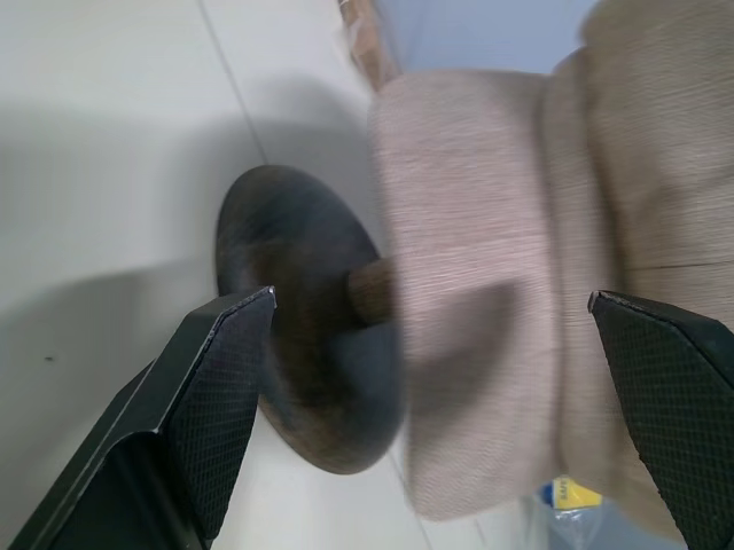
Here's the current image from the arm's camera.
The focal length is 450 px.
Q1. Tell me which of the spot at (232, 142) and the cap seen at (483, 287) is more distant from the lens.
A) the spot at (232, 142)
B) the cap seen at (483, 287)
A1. A) the spot at (232, 142)

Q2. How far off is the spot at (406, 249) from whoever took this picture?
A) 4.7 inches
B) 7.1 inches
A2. A) 4.7 inches

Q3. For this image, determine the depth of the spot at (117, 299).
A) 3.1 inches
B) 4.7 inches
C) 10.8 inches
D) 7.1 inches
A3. B) 4.7 inches

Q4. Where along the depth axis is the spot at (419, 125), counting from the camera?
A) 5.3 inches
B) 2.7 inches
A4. A) 5.3 inches

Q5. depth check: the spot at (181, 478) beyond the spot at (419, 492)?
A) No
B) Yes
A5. A) No

